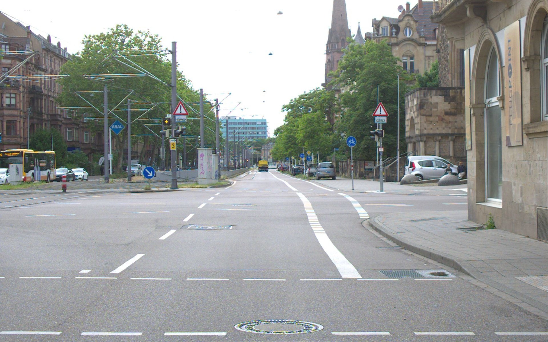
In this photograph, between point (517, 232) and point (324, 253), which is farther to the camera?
point (517, 232)

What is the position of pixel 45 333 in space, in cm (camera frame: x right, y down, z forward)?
(-193, 141, 834)

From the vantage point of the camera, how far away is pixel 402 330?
27.9 ft

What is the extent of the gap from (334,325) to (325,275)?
4036mm

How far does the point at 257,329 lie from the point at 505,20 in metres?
12.1

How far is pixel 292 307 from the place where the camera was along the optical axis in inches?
393

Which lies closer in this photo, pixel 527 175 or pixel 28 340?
pixel 28 340

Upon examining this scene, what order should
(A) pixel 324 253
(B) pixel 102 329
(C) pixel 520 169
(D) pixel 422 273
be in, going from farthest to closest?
(C) pixel 520 169, (A) pixel 324 253, (D) pixel 422 273, (B) pixel 102 329

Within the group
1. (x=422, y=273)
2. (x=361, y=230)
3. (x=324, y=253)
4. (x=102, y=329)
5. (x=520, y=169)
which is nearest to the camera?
(x=102, y=329)

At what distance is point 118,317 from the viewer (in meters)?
9.21

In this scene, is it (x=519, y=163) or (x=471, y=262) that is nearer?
(x=471, y=262)

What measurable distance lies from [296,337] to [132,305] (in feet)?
7.69

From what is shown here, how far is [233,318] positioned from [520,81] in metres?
10.3

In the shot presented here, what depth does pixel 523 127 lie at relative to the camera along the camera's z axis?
17.5 metres

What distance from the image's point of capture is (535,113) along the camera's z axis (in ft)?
55.4

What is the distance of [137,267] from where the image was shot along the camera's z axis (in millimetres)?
13925

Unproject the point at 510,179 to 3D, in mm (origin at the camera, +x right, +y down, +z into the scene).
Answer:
(4538, 235, 18609)

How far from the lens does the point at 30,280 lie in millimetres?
12007

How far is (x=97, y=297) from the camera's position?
10503 mm

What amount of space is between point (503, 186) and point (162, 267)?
975cm

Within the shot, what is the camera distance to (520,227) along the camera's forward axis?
1805 centimetres

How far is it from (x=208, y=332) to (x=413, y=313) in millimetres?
2214

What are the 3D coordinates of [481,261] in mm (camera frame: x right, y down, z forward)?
(2918, 1305, 13659)
